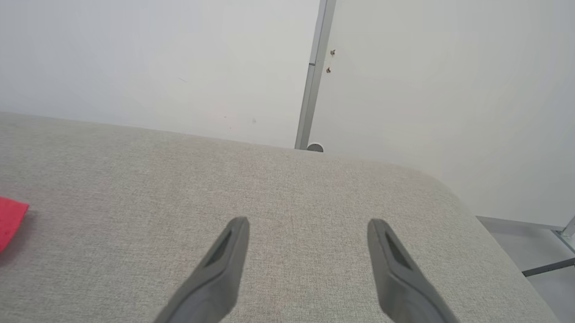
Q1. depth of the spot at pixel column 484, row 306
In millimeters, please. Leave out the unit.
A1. 256

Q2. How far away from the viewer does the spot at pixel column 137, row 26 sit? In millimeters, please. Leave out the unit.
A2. 597

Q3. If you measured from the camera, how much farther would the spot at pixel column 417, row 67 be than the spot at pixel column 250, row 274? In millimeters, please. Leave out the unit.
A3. 464

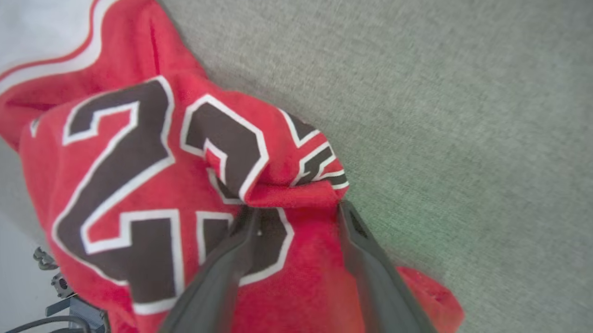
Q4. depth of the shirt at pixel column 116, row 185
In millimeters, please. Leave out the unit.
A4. 65

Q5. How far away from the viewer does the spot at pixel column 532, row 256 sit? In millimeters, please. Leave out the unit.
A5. 102

